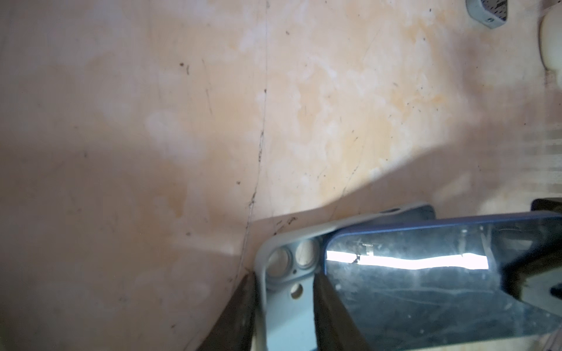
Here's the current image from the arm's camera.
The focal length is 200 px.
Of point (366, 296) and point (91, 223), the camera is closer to point (91, 223).
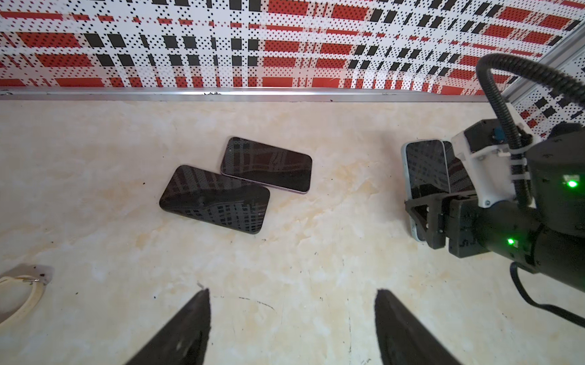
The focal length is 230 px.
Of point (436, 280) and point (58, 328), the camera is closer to point (58, 328).
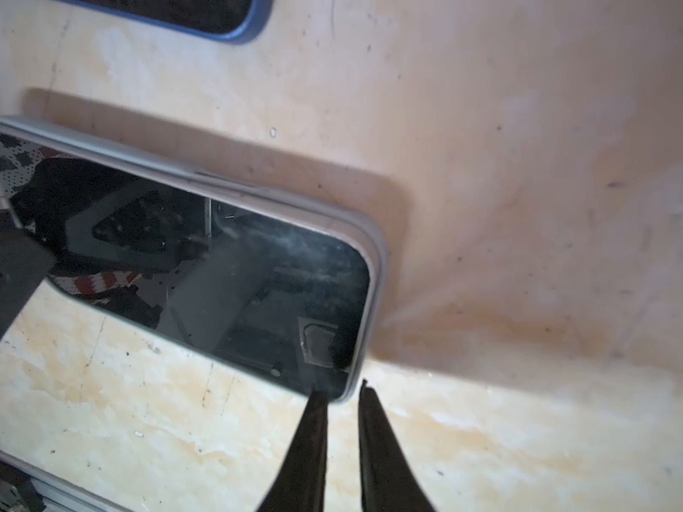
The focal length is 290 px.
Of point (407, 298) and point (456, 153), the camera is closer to point (456, 153).
